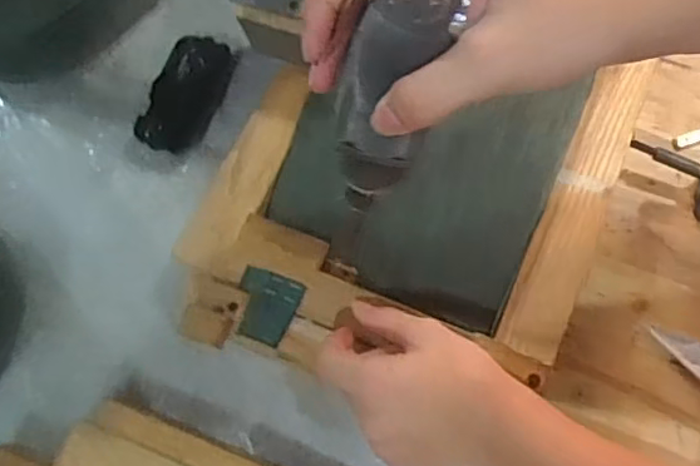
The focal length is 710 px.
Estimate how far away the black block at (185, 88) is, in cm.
62.9
